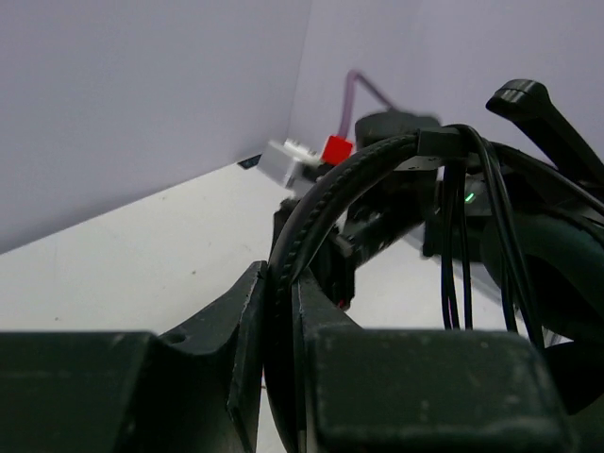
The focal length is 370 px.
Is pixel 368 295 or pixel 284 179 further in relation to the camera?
pixel 368 295

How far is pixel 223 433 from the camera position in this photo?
73 millimetres

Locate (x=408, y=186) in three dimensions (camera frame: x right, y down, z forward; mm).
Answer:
(101, -39, 330)

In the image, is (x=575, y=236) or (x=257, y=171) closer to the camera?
(x=575, y=236)

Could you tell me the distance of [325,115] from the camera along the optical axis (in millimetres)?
886

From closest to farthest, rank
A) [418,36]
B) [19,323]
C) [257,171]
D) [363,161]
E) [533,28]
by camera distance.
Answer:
[363,161] < [19,323] < [533,28] < [418,36] < [257,171]

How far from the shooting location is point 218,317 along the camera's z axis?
0.092m

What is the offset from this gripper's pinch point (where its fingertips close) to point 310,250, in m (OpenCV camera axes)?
(0.011, -0.010, -0.023)

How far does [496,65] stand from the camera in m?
0.611

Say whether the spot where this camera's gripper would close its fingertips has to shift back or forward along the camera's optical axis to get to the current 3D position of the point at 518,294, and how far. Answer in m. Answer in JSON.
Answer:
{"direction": "back", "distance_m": 0.018}

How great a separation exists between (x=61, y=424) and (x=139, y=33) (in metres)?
0.659

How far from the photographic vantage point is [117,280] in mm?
596

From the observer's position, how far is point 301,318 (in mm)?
89

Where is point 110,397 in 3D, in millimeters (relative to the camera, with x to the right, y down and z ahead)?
(-16, 15, 33)

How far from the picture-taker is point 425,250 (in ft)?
1.191

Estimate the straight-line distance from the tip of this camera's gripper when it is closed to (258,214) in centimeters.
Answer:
62.8

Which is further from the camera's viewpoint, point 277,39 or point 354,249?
point 277,39

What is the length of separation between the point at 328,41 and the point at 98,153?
522mm

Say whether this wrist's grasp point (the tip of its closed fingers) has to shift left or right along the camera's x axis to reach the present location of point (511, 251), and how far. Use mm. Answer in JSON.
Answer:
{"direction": "right", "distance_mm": 85}

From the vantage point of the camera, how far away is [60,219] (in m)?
0.649

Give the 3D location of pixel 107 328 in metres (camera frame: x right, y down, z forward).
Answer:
(-0.273, 0.144, 0.534)

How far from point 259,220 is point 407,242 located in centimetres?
31.9

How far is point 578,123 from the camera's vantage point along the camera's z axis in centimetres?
57.1

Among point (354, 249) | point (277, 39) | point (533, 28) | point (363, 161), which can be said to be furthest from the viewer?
point (277, 39)

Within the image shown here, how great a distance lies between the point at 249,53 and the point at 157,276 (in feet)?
1.548

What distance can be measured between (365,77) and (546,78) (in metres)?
0.329

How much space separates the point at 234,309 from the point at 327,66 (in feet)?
2.723
